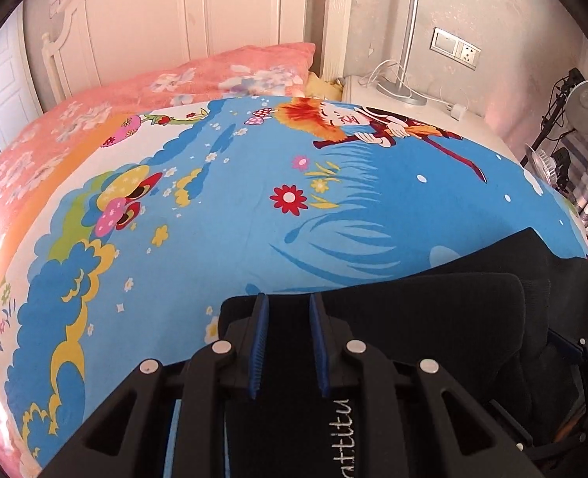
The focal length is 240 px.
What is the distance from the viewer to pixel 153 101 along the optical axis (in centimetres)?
40.4

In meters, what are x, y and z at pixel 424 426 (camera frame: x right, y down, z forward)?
(0.034, 0.049, 0.041)

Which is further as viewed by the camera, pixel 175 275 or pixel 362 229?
pixel 362 229

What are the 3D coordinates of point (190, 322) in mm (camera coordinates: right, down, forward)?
(-70, 56, 146)

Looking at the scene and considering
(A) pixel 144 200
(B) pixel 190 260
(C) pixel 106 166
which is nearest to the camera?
(B) pixel 190 260

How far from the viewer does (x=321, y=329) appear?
0.264 ft

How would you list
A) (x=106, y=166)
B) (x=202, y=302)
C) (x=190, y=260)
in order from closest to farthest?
(x=202, y=302) → (x=190, y=260) → (x=106, y=166)

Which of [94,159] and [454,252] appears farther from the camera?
[94,159]

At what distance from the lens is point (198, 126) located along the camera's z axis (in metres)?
0.322

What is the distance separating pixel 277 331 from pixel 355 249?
0.100 meters

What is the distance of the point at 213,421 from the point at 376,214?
0.196m

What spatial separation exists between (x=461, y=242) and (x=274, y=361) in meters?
0.199

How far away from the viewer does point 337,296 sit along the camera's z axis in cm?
11.3

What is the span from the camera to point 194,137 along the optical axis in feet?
0.985

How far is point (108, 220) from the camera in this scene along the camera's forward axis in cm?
20.5

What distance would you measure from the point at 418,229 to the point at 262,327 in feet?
0.555

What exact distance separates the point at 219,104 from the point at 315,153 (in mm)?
232

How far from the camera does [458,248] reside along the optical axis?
0.606ft

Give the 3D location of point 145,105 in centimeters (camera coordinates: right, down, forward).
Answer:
(-32.8, -30.0, 40.3)

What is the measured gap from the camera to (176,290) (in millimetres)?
160

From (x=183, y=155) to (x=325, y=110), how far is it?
216mm

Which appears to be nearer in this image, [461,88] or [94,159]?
[94,159]

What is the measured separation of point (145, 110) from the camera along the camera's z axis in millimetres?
387
